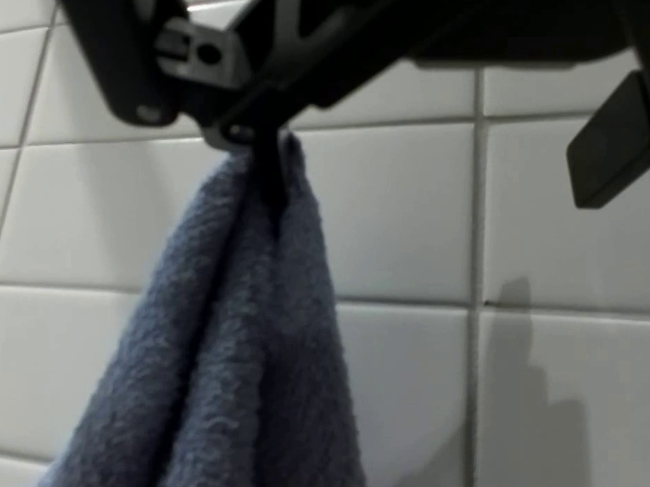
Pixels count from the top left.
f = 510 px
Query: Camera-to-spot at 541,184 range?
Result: 7.8 inches
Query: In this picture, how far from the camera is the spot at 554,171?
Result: 7.8 inches
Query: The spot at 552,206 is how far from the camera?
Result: 7.7 inches
